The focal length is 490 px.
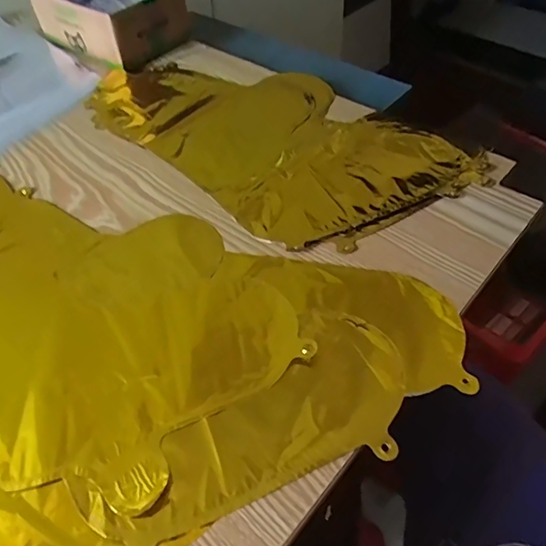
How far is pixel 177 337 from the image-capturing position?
36.4cm

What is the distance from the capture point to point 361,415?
315mm

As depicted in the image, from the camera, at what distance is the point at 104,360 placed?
35.3 centimetres

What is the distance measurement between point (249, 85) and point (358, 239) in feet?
0.956

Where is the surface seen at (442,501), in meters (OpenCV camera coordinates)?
(0.203, 0.273, 0.584)

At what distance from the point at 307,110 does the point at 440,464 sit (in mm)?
441

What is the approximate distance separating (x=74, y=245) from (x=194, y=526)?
0.868 ft

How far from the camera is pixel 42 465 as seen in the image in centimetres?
30.6

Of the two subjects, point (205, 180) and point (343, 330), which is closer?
point (343, 330)

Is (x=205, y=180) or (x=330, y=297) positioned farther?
(x=205, y=180)

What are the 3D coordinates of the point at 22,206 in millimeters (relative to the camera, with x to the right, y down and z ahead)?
(-243, -64, 474)

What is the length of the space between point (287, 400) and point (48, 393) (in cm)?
16.7

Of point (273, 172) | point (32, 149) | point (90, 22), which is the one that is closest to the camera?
point (273, 172)

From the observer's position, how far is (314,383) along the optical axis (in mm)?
332

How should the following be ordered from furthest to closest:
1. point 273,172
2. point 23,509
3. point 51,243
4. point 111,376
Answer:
point 273,172 > point 51,243 > point 111,376 > point 23,509

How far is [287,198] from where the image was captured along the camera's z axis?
0.455m

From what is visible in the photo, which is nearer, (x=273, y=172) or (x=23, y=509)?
(x=23, y=509)

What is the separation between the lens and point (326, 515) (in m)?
0.960

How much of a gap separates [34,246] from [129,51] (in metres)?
0.321

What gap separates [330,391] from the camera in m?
0.327

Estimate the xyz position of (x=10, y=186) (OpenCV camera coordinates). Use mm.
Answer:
(-268, -89, 499)

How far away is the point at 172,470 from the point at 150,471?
14 millimetres

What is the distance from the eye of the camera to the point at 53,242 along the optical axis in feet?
1.429
